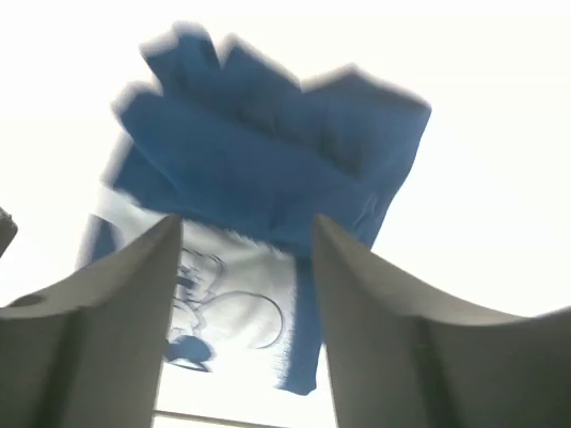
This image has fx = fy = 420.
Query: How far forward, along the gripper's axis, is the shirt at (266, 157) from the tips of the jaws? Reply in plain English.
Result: Approximately 8.4 cm.
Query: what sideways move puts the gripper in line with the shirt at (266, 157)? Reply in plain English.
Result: Estimate: 0.9 cm right.
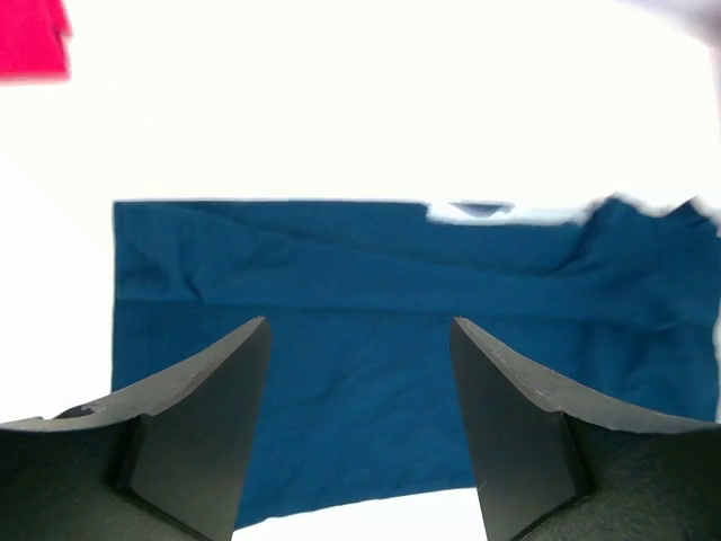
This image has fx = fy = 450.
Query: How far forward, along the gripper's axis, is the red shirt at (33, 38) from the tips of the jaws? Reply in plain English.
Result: Approximately 27.6 cm.
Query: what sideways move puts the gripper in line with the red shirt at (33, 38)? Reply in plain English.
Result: Estimate: 25.0 cm left.
